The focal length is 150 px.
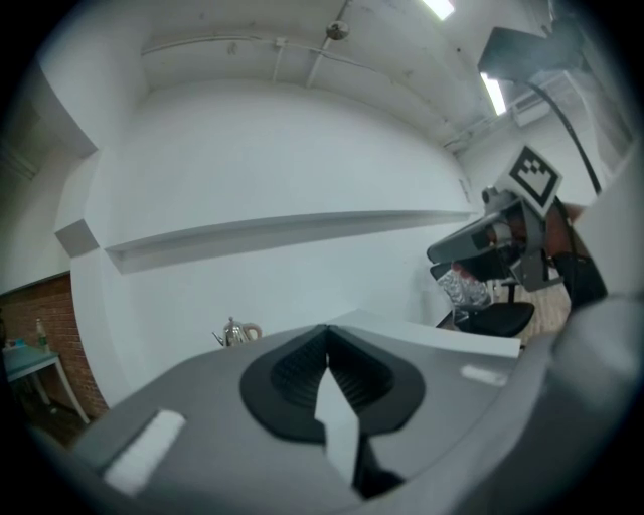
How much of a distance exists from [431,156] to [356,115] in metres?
1.485

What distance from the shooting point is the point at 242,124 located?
768mm

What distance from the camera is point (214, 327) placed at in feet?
2.286

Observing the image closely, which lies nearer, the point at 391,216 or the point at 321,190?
the point at 321,190

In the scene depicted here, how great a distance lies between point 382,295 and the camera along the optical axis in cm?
118.3

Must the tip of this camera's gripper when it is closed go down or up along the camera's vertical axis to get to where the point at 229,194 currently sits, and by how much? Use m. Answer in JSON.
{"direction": "up", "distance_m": 0.362}

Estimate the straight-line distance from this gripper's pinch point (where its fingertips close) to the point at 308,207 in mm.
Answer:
826

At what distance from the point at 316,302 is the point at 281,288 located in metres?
0.246

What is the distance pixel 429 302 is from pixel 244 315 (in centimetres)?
177.2

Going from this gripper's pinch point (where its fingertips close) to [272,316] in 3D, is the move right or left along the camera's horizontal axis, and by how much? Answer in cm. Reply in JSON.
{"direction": "left", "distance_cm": 30.4}

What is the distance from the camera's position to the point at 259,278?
84.0 cm

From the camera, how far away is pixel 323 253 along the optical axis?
1.025 metres

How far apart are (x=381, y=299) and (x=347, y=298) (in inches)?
13.24

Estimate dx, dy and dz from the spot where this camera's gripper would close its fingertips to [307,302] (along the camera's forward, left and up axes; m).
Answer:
(0.823, 0.103, -0.257)

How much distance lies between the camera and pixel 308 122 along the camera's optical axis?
0.987 metres

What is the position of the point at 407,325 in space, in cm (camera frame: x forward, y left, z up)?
(64.1, -41.0, -35.0)

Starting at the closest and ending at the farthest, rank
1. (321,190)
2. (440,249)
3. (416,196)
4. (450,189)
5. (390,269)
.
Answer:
(440,249), (321,190), (390,269), (416,196), (450,189)

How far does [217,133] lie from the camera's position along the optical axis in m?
0.696

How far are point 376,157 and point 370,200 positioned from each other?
1.737 ft

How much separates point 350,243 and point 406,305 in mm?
815

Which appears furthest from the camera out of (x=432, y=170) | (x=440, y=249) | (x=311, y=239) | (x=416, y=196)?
(x=432, y=170)

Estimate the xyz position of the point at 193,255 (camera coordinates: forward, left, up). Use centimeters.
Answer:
(70.7, 72.5, -1.5)

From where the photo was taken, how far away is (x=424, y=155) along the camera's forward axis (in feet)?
5.685

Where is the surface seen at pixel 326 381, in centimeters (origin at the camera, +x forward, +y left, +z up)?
(41.4, -1.3, -42.6)

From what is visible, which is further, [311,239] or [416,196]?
[416,196]

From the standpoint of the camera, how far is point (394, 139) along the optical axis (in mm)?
1459

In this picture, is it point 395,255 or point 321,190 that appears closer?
point 321,190
